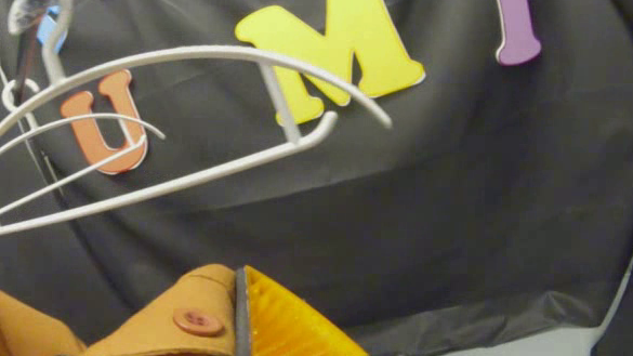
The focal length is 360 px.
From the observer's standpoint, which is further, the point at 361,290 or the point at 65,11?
the point at 361,290

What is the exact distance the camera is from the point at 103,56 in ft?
2.424

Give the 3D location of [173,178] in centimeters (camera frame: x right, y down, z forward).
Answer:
(-36.5, 0.5, 84.1)

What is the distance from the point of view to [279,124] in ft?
2.477

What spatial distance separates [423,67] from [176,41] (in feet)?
1.876

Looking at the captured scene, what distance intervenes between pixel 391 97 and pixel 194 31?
481mm

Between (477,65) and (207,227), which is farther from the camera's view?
(207,227)

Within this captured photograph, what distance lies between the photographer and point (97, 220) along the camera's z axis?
0.919 m

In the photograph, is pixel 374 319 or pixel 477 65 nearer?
pixel 477 65

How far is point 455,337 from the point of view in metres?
1.096

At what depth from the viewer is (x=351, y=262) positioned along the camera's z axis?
88.2 centimetres

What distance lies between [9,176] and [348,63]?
923 millimetres

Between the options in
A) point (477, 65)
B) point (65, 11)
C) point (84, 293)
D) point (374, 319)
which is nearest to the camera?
point (65, 11)

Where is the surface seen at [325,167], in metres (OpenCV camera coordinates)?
(0.020, -0.027, 0.785)

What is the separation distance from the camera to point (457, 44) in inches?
25.90

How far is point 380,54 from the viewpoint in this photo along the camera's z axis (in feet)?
2.258

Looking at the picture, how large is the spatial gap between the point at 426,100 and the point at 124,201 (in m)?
0.656

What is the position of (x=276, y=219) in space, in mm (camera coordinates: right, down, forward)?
(-95, 115, 845)

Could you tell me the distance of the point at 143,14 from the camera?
0.692 meters

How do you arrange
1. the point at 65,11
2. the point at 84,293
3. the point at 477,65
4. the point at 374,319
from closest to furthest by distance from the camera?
the point at 65,11 → the point at 477,65 → the point at 84,293 → the point at 374,319

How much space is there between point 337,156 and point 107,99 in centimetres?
63.1

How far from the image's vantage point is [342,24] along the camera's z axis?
0.670 m
